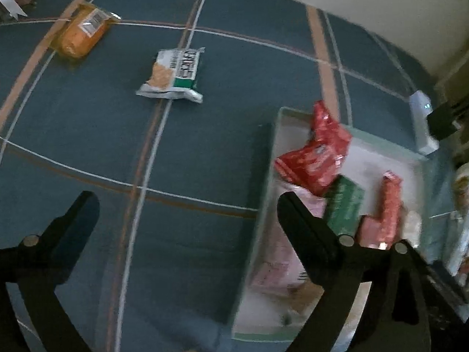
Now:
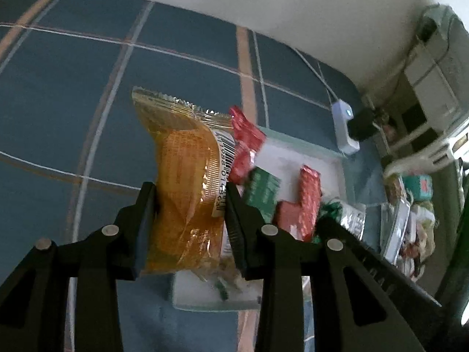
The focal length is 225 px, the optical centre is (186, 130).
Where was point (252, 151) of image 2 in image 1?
[339, 156]
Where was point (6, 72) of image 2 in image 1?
[51, 71]
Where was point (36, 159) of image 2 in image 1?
[85, 167]
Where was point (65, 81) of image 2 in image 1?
[117, 76]
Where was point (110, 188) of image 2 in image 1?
[172, 201]
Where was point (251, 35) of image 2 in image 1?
[323, 15]
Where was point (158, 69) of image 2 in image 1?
[226, 58]
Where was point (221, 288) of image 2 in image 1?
[286, 315]
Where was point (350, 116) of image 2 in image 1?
[429, 110]
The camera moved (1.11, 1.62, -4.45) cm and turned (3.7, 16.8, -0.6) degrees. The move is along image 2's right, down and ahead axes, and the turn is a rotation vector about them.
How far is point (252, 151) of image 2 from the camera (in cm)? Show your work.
Same point in image 1: (339, 156)
Lens distortion: too large to triangulate
Estimated depth ~ 26.4 cm
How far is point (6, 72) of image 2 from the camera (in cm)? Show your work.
Same point in image 1: (51, 71)
Lens distortion: too large to triangulate
Estimated depth ~ 25.3 cm
